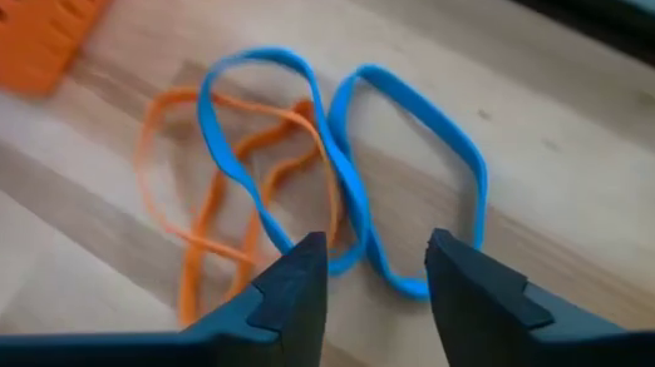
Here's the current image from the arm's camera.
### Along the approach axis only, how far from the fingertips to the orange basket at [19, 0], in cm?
2.4

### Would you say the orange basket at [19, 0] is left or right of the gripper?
left

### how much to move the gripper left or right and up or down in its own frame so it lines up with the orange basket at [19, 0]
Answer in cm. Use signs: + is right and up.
[-10.0, 6.2]

